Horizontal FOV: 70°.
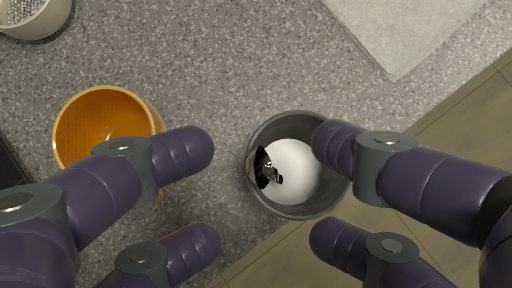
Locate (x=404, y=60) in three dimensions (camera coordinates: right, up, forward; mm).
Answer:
(148, 83, 362)

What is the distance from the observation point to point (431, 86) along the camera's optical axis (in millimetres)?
362

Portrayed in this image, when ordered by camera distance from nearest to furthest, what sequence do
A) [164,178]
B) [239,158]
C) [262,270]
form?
[164,178], [239,158], [262,270]

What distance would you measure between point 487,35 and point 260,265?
1.03 meters

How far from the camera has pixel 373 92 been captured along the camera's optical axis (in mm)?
363

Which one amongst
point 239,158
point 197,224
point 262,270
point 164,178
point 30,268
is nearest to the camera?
point 30,268

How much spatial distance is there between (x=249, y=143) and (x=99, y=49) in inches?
8.95

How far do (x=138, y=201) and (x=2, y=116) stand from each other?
0.34 meters

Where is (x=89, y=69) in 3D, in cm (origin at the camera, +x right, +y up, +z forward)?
(-17.1, 7.7, 37.3)

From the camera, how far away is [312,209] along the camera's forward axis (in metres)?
0.27

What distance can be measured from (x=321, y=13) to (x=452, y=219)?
1.061ft

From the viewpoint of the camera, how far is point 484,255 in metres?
0.07

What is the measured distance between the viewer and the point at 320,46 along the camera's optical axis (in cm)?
37.0

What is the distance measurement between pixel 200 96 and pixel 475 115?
4.013 ft

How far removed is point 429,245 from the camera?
1.22 metres

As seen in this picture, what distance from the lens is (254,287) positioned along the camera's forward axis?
4.000ft

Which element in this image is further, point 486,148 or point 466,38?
point 486,148

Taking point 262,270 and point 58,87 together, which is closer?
point 58,87

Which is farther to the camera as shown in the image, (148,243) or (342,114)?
(342,114)

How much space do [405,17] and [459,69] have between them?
7.5 cm

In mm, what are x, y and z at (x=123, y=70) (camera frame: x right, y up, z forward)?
(-136, 75, 372)

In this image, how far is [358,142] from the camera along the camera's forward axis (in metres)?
0.12

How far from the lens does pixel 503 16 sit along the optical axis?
0.37 meters
